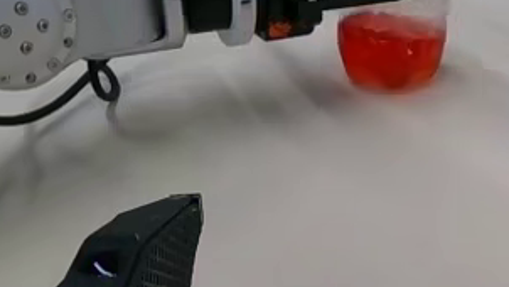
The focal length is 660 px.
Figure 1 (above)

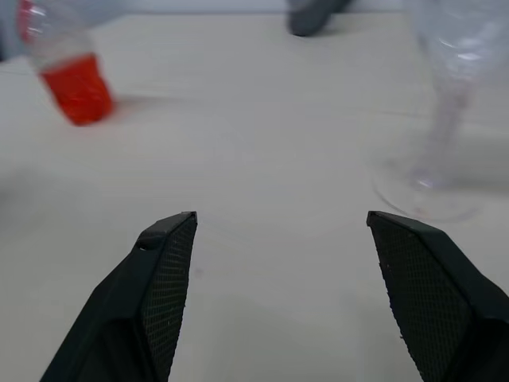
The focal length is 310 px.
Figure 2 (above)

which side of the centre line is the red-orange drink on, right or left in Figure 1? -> right
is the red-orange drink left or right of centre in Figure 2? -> left
